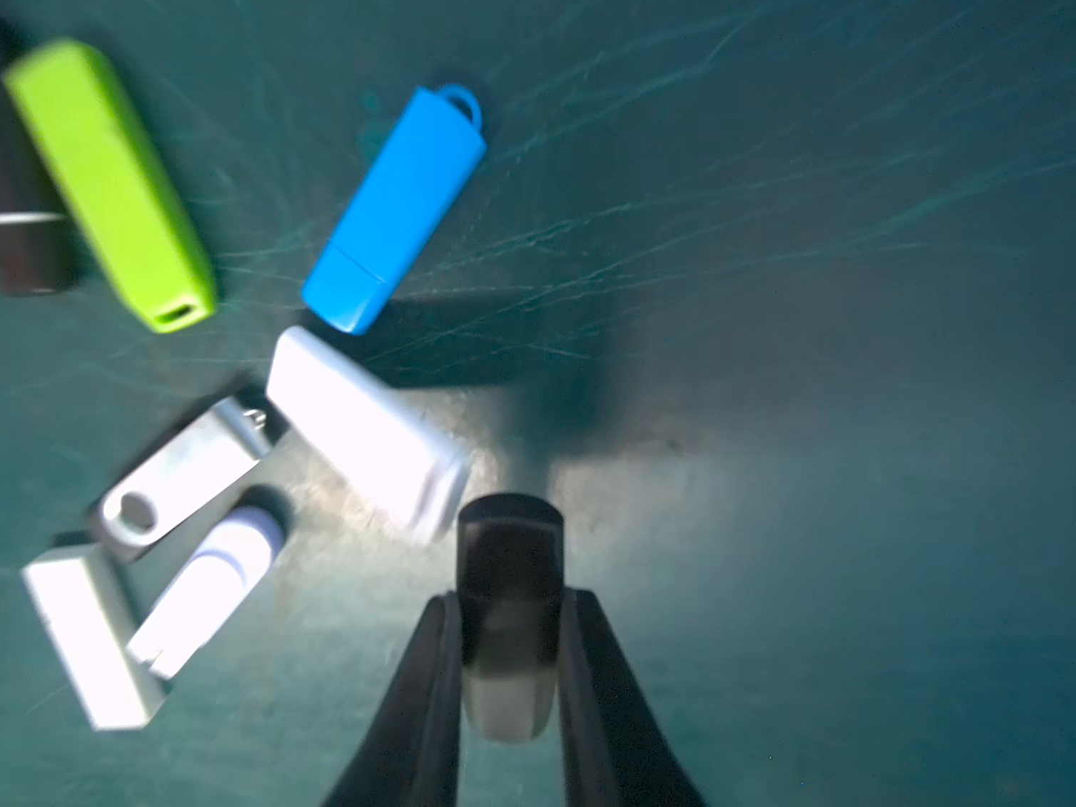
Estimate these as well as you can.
What width must the gripper clear to close on the green flash drive at pixel [64, 85]? (in inches)
The width of the green flash drive at pixel [64, 85] is 0.9 inches.
what is distance between the silver flash drive at pixel [221, 443] and the blue flash drive at pixel [431, 151]
(in inches)
As the crow flies, the silver flash drive at pixel [221, 443] to the blue flash drive at pixel [431, 151] is 3.3 inches.
Between the green flash drive at pixel [64, 85] and the white plastic flash drive at pixel [402, 464], how far is it? (in inches)
The white plastic flash drive at pixel [402, 464] and the green flash drive at pixel [64, 85] sit about 4.2 inches from each other.
How long does the silver flash drive at pixel [221, 443] measure from end to end? (in inches)
The longest side of the silver flash drive at pixel [221, 443] is approximately 2.2 inches.
In this picture, how far from the camera is the white plastic flash drive at pixel [402, 464]? (in inches)
The z-distance from the camera to the white plastic flash drive at pixel [402, 464] is 4.6 inches.
What is the distance between the camera and the green flash drive at pixel [64, 85]? (in inches)
From where the picture was taken, the green flash drive at pixel [64, 85] is about 4.1 inches away.
Would you mind estimating how wide the blue flash drive at pixel [431, 151] is? (in inches)
The width of the blue flash drive at pixel [431, 151] is 0.7 inches.
